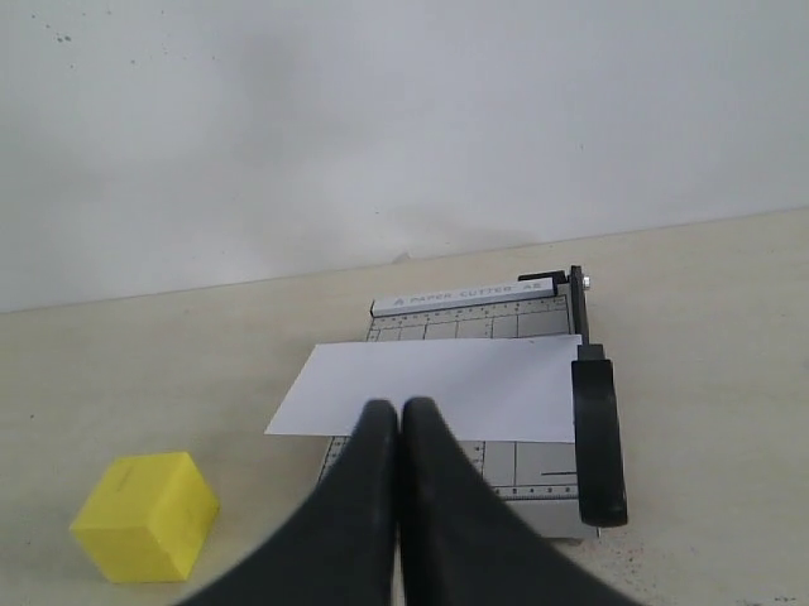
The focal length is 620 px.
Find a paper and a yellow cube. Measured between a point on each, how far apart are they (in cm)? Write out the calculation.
Paper: pixel (503, 390), depth ~ 44.1 cm
Yellow cube: pixel (142, 524), depth ~ 40.0 cm
Difference in the image plane ~ 24.9 cm
Depth difference = 44.1 - 40.0 = 4.1 cm
Distance = sqrt(difference in the image plane**2 + depth difference**2) = sqrt(24.9**2 + 4.1**2) = 25.2 cm
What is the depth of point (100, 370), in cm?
70.9
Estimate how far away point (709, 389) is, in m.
0.437
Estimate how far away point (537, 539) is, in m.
0.073
